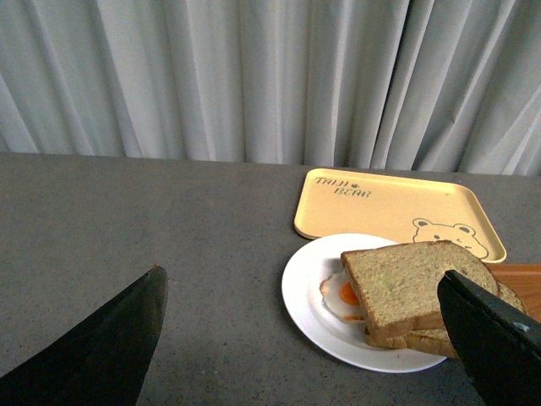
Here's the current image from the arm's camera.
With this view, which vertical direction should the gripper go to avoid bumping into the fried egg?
up
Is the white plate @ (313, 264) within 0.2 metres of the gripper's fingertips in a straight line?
no
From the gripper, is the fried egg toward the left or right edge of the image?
right
